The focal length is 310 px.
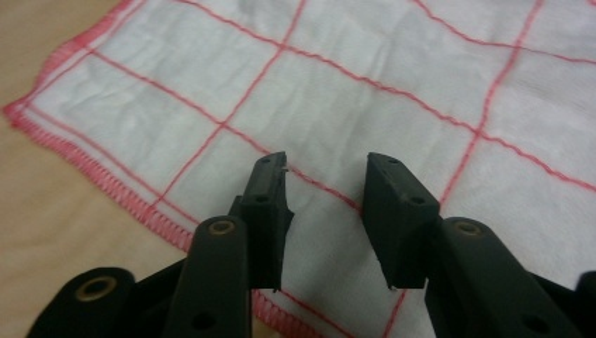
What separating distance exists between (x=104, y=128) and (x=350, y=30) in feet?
0.45

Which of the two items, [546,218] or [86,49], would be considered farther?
[86,49]

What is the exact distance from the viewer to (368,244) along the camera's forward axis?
0.417ft

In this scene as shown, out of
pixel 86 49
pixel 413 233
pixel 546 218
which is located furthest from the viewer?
pixel 86 49

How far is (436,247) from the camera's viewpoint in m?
0.07

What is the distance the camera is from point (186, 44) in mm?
170

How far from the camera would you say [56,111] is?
0.16 m

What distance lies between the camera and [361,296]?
0.394 ft

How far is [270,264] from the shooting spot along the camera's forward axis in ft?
0.26

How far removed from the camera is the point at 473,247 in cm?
6.4

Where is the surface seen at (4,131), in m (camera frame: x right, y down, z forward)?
(-0.150, -0.019, 0.156)

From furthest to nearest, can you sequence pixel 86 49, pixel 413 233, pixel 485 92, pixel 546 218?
1. pixel 86 49
2. pixel 485 92
3. pixel 546 218
4. pixel 413 233

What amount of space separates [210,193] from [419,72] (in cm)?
11.9

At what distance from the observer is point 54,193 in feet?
0.47

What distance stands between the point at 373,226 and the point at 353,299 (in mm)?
41

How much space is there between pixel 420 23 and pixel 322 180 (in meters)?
0.10

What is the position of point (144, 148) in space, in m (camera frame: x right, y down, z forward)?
(-0.074, -0.010, 0.147)

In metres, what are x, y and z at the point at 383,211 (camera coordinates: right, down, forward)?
(0.024, 0.012, 0.088)

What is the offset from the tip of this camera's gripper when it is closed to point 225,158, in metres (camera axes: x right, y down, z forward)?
(-0.044, -0.007, 0.032)

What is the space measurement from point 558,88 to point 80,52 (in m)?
0.25

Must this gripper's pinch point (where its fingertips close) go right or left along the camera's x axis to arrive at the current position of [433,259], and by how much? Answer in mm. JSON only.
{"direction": "right", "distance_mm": 22}

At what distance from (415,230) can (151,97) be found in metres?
0.14

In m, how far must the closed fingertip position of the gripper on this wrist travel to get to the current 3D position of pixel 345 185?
0.03

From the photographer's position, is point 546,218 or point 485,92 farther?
point 485,92

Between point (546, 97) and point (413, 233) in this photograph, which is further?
point (546, 97)

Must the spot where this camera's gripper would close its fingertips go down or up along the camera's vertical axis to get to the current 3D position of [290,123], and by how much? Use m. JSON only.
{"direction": "up", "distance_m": 0.024}

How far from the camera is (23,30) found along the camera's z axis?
0.18 meters
